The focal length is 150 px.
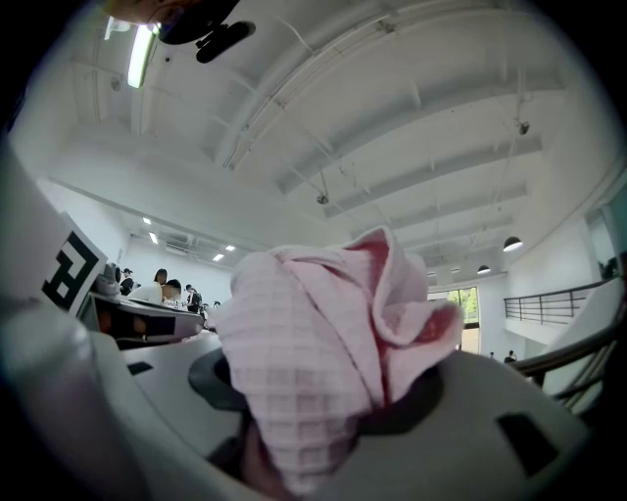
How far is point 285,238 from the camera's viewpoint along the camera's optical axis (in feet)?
9.551

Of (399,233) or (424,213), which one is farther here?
(399,233)

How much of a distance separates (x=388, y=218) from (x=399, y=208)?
1.633 ft

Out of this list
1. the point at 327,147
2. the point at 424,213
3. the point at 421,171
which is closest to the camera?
the point at 327,147

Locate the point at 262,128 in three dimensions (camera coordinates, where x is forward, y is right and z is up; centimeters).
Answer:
(152.6, -69.8, 162.5)

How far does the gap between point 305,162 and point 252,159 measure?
912 mm

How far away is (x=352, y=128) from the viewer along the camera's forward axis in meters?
1.755

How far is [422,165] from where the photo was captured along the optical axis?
2278 millimetres

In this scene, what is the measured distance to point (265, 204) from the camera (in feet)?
8.638

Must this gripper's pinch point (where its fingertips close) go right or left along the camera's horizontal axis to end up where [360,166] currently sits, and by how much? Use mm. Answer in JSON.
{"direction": "right", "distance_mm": 856}

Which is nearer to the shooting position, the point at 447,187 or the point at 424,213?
the point at 447,187

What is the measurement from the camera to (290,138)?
1.877 meters

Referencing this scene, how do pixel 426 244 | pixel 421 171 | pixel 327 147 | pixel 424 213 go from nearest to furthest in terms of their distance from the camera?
pixel 327 147 → pixel 421 171 → pixel 424 213 → pixel 426 244

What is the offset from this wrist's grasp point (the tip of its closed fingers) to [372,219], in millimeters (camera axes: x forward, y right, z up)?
(3963, 1661, 1026)

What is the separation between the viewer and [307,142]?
6.474ft

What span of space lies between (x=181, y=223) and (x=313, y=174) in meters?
2.166

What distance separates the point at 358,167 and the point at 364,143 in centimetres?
79.4

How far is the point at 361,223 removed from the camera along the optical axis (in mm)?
4308

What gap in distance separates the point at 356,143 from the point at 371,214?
2290mm

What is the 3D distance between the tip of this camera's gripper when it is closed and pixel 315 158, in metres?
2.735

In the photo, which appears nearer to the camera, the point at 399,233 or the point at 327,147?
the point at 327,147

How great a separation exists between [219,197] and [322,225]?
8.390ft

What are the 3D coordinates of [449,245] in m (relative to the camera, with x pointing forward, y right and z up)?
(4.271, 4.823, 0.294)

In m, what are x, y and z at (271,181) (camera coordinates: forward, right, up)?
(2.707, -0.871, 1.429)

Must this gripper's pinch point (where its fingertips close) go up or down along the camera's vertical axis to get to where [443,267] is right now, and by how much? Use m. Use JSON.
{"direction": "down", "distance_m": 0.486}

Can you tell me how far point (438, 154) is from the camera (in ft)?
6.358

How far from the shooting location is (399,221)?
3.923 m
